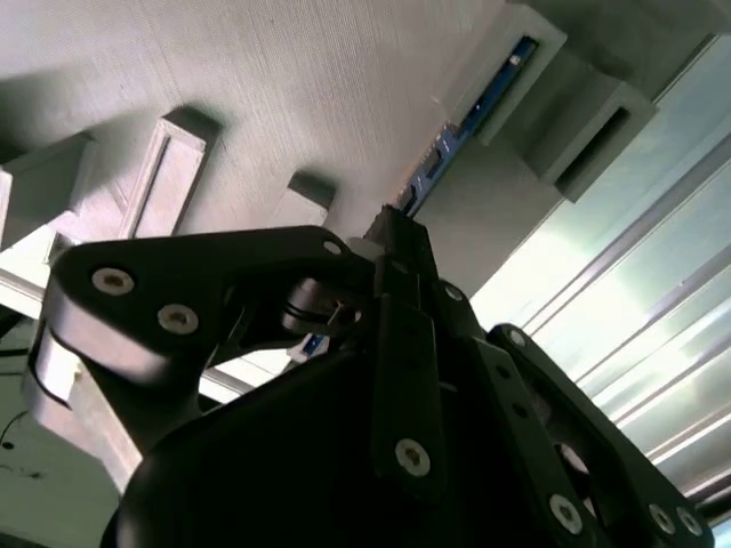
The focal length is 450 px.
From the viewpoint of this photo, the spot at (523, 150) is 16.3 centimetres away.
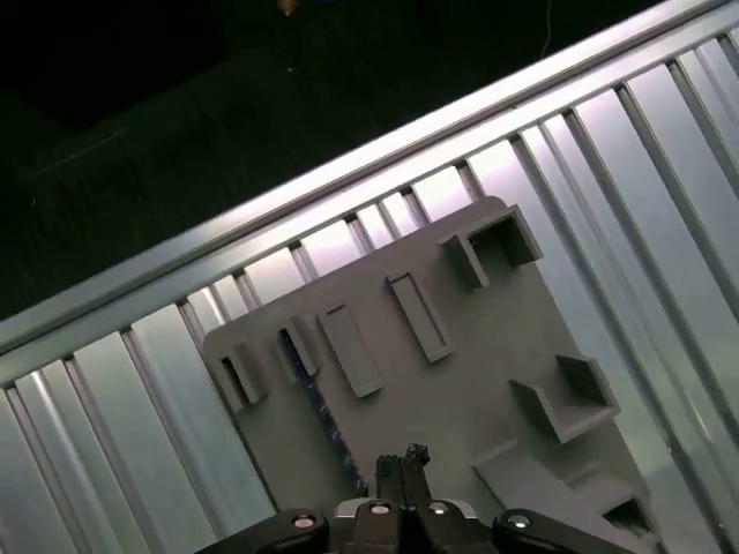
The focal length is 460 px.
From the viewpoint of this photo, the spot at (122, 129) is 111.3 centimetres away.
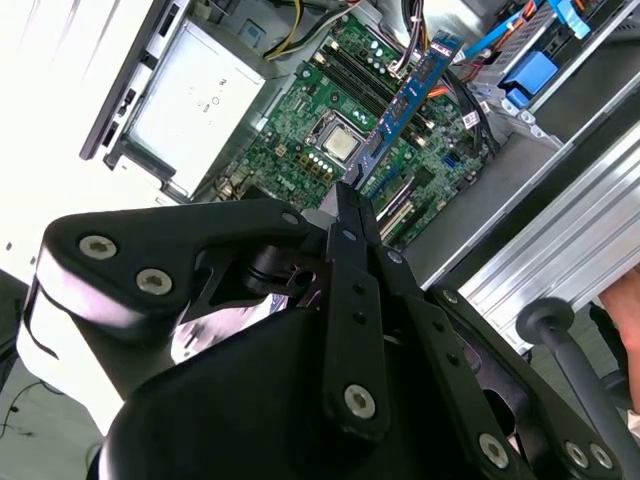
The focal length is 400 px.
From the viewpoint of this photo, the spot at (101, 417) is 7.3 centimetres away.
